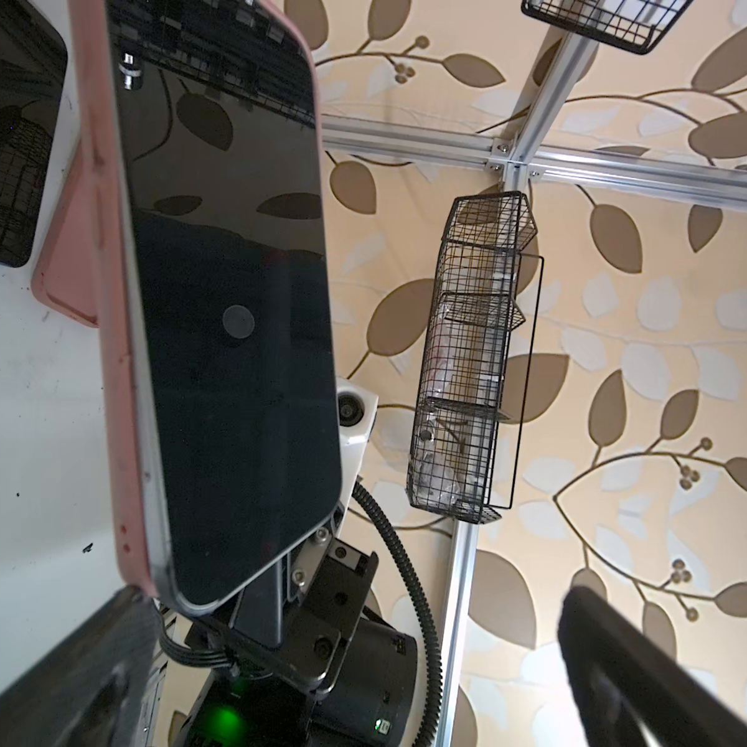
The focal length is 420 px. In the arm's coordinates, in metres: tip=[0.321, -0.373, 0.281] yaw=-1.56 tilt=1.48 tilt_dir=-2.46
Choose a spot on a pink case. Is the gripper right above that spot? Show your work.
Pink case: pixel (100, 151)
Where the gripper would land: left of the picture
Offset right in the picture ≈ 0.085 m
Offset up in the picture ≈ 0.021 m
Picture right, in the arm's axes = (cos(yaw), sin(yaw)) = (cos(-1.56), sin(-1.56)) = (0.011, -1.000)
Picture up, in the arm's axes = (-sin(yaw), cos(yaw)) = (1.000, 0.011)
Move = offset right × picture right + offset up × picture up = 0.085 × (0.011, -1.000) + 0.021 × (1.000, 0.011) = (0.022, -0.085) m
New position = tip + move = (0.321, -0.373) + (0.022, -0.085) = (0.343, -0.458) m
Length of the move = √(0.022² + (-0.085)²) = 0.088 m
Lined up (within 0.02 m)? 0.088 ≥ 0.02, so no
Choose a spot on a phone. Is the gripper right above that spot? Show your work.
Phone: pixel (195, 73)
Where the gripper would land: left of the picture
Offset right in the picture ≈ 0.115 m
Offset up in the picture ≈ 0.014 m
Picture right, in the arm's axes = (cos(yaw), sin(yaw)) = (cos(-1.56), sin(-1.56)) = (0.011, -1.000)
Picture up, in the arm's axes = (-sin(yaw), cos(yaw)) = (1.000, 0.011)
Move = offset right × picture right + offset up × picture up = 0.115 × (0.011, -1.000) + 0.014 × (1.000, 0.011) = (0.015, -0.115) m
New position = tip + move = (0.321, -0.373) + (0.015, -0.115) = (0.336, -0.488) m
Length of the move = √(0.015² + (-0.115)²) = 0.116 m
Lined up (within 0.02 m)? 0.116 ≥ 0.02, so no
